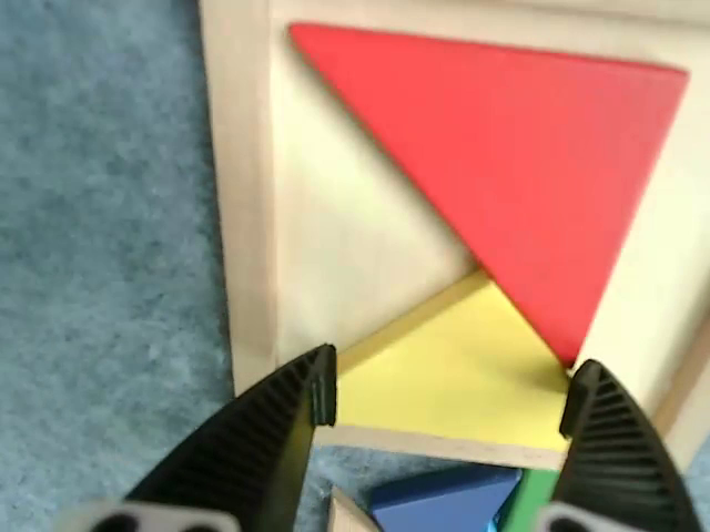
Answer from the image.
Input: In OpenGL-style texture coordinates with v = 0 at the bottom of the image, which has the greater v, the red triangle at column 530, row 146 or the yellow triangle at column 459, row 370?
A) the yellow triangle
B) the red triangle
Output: B)
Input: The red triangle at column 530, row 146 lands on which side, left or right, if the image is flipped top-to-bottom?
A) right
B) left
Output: A)
